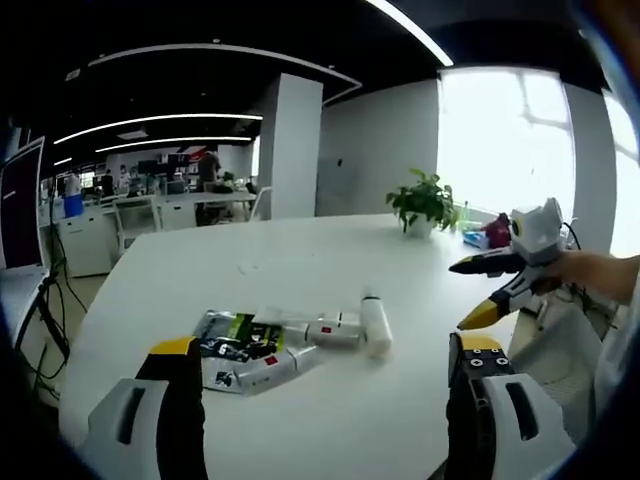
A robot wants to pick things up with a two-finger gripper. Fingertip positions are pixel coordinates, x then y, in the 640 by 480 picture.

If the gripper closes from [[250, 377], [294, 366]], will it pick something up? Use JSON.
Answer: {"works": false, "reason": "too_narrow"}

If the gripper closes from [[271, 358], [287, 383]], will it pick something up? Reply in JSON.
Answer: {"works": true}

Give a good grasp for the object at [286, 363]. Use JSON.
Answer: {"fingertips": [[235, 363], [273, 392]]}

